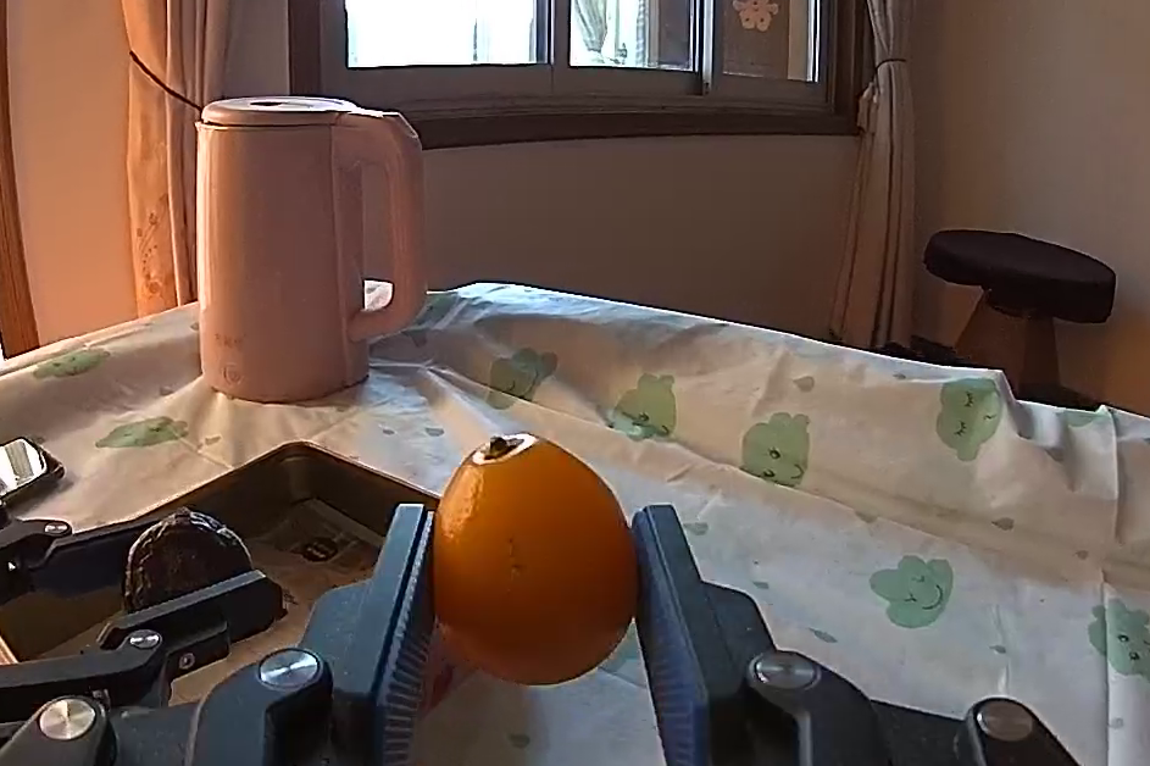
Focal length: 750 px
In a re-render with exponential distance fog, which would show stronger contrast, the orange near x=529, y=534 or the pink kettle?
the orange

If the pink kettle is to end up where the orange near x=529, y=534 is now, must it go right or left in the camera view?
right

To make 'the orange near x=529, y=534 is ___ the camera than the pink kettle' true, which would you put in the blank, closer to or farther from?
closer to

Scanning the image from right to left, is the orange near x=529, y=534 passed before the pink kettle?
yes

